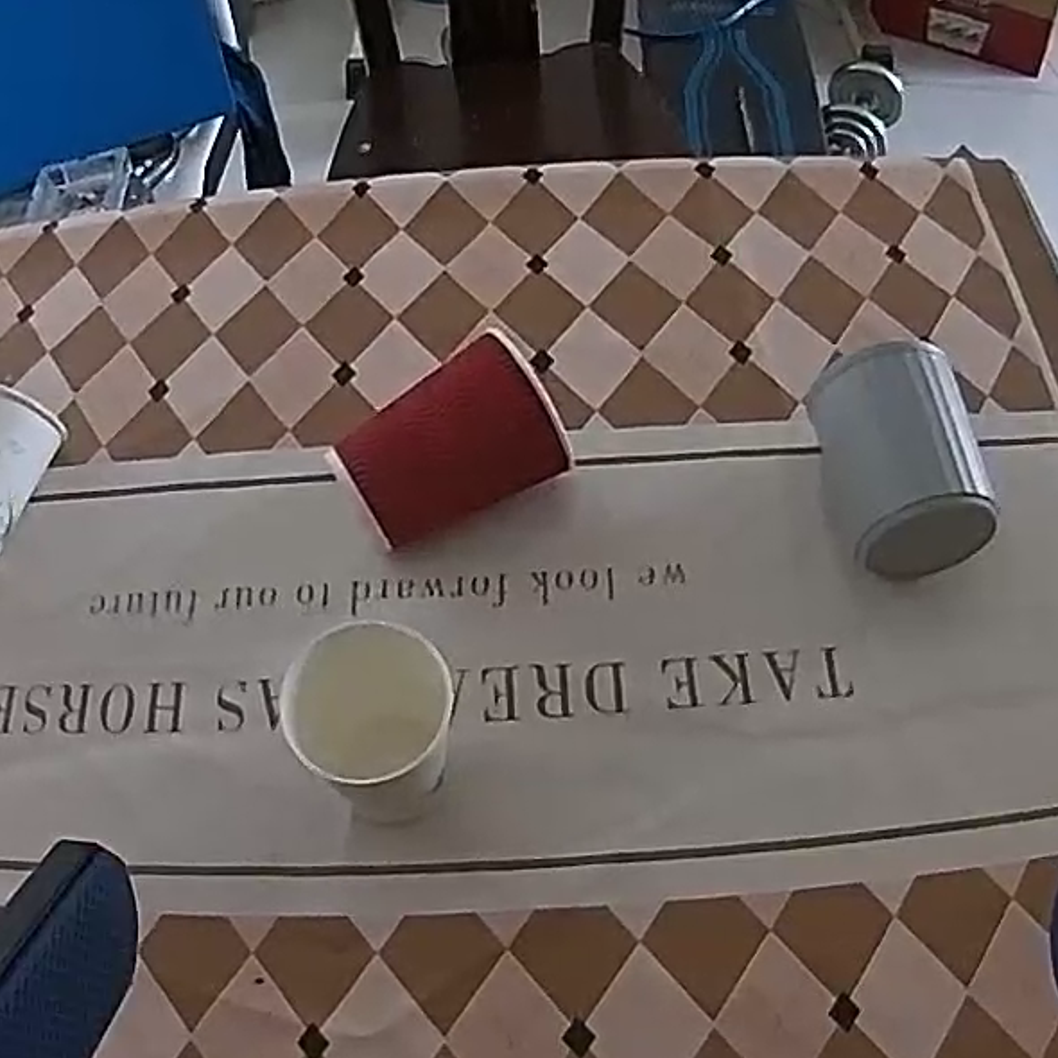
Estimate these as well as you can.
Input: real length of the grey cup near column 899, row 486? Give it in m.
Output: 0.124m.
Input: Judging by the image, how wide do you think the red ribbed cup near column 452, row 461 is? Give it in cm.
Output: 7.6cm.
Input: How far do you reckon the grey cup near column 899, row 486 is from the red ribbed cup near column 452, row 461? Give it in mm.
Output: 220mm.
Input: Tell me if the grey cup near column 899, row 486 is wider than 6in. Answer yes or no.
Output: No.
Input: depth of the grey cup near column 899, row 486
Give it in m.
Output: 0.529m.
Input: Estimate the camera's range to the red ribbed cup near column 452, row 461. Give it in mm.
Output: 545mm.
